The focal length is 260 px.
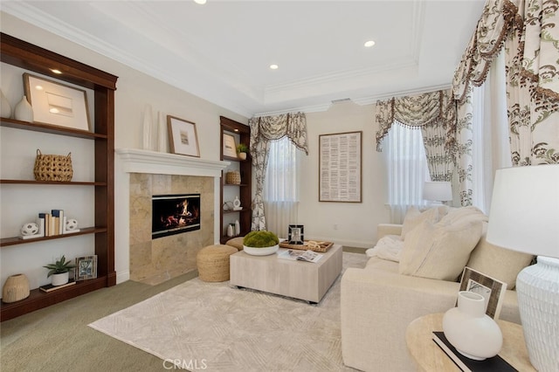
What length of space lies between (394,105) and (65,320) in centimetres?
488

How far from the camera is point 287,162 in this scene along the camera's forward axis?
525 centimetres

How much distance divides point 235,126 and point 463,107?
361 cm

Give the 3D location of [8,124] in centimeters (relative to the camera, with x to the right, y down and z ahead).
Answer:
(-227, -52, 215)

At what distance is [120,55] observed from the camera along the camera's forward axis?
2.97m

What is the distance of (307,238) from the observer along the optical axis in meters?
5.04

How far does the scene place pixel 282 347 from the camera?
1.76 metres

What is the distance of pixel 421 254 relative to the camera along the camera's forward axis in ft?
5.01

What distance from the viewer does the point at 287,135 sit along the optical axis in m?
5.13

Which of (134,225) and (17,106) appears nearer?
(17,106)

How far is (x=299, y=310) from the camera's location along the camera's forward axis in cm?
227

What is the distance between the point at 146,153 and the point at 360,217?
356cm

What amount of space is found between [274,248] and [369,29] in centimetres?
269

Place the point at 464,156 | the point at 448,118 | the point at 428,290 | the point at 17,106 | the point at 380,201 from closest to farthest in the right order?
the point at 428,290
the point at 17,106
the point at 464,156
the point at 448,118
the point at 380,201

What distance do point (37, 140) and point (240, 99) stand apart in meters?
2.93

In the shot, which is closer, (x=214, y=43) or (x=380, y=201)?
(x=214, y=43)

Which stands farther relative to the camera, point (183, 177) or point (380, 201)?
point (380, 201)

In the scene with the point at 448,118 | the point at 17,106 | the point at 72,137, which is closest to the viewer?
the point at 17,106

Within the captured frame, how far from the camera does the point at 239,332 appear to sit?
1934mm

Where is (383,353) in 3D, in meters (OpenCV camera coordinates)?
(0.58, 0.94, 1.44)

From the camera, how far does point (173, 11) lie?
2627mm

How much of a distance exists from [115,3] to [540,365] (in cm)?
369

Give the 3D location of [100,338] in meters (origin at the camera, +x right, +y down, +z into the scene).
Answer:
(-1.29, 1.10, 1.86)
